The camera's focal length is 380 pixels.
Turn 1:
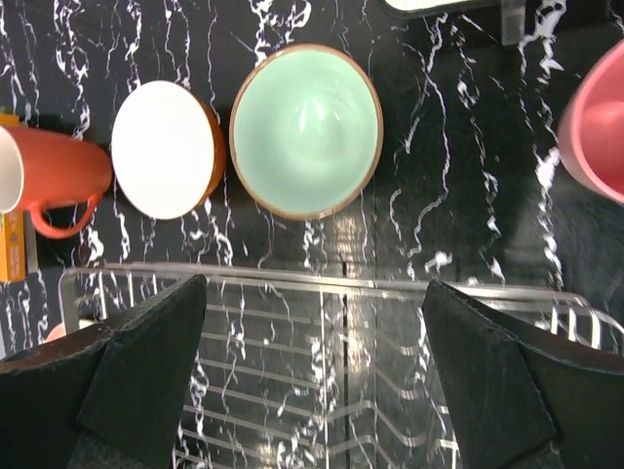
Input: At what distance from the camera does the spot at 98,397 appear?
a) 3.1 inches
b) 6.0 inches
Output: a)
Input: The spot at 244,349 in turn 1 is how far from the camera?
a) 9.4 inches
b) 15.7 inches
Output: b)
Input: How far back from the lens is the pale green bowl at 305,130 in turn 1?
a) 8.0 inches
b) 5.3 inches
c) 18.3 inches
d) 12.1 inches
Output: d)
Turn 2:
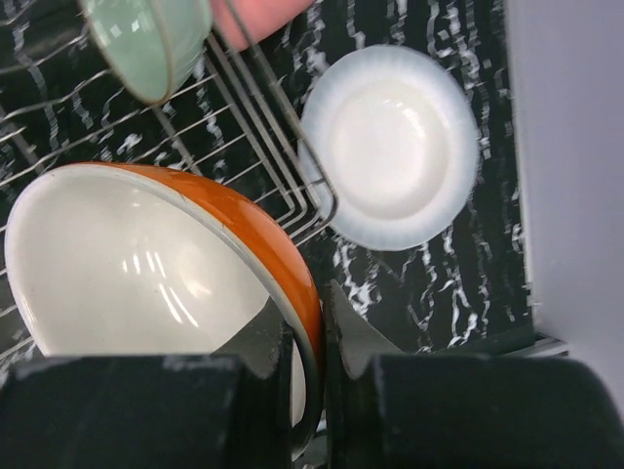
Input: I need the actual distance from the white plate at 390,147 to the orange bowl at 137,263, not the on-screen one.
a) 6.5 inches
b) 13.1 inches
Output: b)
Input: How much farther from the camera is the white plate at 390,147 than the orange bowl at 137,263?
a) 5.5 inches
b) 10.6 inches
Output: b)
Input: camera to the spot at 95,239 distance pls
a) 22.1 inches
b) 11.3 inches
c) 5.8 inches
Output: c)
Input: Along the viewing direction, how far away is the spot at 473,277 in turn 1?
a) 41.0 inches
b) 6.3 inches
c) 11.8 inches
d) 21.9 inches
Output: c)
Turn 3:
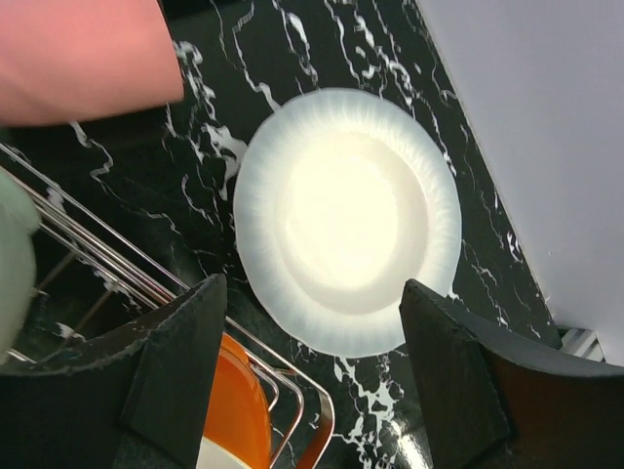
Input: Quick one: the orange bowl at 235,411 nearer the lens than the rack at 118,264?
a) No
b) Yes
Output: b)
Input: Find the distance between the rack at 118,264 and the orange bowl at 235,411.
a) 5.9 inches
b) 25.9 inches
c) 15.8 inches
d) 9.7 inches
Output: a)
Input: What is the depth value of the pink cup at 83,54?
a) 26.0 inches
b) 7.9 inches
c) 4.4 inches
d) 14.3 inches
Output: b)
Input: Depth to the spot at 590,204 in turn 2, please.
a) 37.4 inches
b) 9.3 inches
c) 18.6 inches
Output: c)
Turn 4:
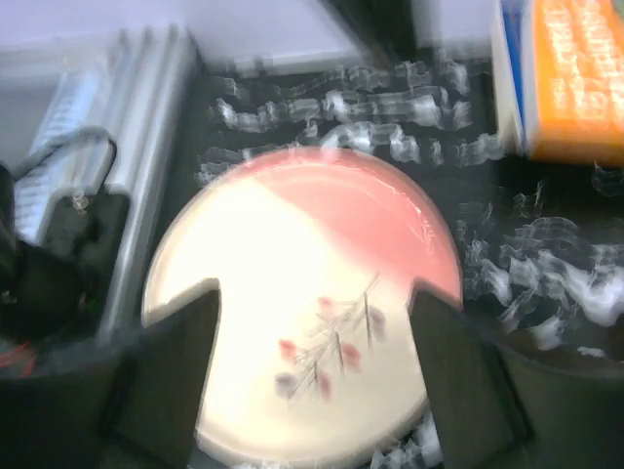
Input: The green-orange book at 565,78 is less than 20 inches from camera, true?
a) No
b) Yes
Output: b)
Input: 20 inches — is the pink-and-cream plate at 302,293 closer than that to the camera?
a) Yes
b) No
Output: a)
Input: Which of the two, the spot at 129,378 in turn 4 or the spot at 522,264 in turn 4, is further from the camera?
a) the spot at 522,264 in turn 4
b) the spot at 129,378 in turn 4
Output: a)
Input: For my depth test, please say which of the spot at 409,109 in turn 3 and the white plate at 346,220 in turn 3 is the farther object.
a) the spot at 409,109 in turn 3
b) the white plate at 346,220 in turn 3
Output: a)
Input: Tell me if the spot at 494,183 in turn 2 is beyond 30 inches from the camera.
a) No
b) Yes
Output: a)
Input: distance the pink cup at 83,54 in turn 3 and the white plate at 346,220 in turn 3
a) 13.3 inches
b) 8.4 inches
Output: b)
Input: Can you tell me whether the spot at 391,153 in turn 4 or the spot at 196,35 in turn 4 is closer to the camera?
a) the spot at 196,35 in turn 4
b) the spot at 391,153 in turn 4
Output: b)
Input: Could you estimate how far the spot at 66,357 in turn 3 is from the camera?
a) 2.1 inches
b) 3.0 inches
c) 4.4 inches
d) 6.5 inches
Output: b)
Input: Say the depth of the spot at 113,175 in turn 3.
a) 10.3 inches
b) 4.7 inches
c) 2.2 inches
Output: a)
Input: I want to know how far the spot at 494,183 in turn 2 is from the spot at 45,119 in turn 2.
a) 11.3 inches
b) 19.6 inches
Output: b)
